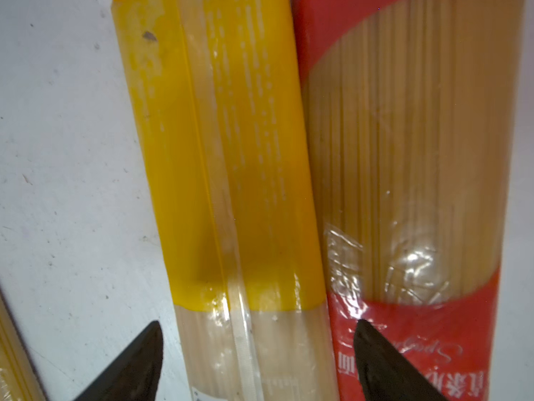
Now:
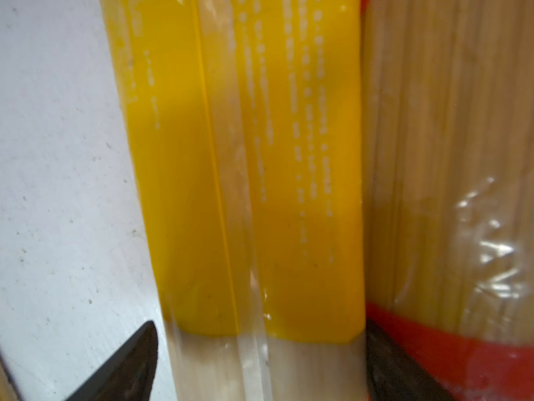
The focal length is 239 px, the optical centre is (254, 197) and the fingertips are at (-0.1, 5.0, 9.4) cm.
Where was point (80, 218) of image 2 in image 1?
[100, 228]
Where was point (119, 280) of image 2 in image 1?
[131, 277]
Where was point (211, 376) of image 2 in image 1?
[211, 344]
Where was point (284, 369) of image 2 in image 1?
[264, 335]
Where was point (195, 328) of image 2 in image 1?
[197, 306]
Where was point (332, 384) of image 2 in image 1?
[300, 344]
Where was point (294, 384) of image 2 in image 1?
[272, 346]
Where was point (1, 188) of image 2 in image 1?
[36, 205]
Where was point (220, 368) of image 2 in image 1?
[217, 337]
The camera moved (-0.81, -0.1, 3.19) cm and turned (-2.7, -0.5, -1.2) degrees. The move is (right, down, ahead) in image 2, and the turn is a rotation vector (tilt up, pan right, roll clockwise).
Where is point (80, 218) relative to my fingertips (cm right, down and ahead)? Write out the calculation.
In image 1: (100, 228)
Lens distortion: small
Without the rotation = (100, 228) rotated by (2.7, 0.5, 1.2) degrees = (103, 213)
Shift in x = 103 - 80 = 23 px
Pixels from centre = 103 - 254 = -151 px
Depth = (focal length · move right - pixels from centre · move ahead) / shift = (239 · (-0.81) - (-151) · 3.19) / 23 = (-193.59 - (-481.69)) / 23 = 288.1 / 23 = 12.5 cm
Right of the camera = (x - centre x) · depth / focal length = (80 - 254) · 12.5 / 239 = -9.1 cm
Down from the camera = (y - centre y) · depth / focal length = (218 - 197) · 12.5 / 239 = 1.1 cm
Offset = (right, down, depth) - fingertips = (-9.1, 1.1, 12.5) - (-0.1, 5.0, 9.4) = (-9.0, -3.9, 3.1) cm
Between the fingers? no
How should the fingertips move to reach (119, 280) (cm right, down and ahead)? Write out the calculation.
In image 1: (131, 277)
Lens distortion: small
Without the rotation = (131, 277) rotated by (2.7, 0.5, 1.2) degrees = (134, 262)
Shift in y = 262 - 280 = -18 px
Pixels from centre = 262 - 197 = 65 px
Depth = (focal length · move down - pixels from centre · move ahead) / shift = (239 · (-0.1) - 65 · 3.19) / (-18) = (-23.9 - 207.35) / (-18) = -231.25 / (-18) = 12.8 cm
Right of the camera ≈ -7.2 cm
Down from the camera ≈ 4.2 cm
Offset = (right, down, depth) - fingertips = (-7.2, 4.2, 12.8) - (-0.1, 5.0, 9.4) = (-7.1, -0.8, 3.4) cm
Between the fingers? no
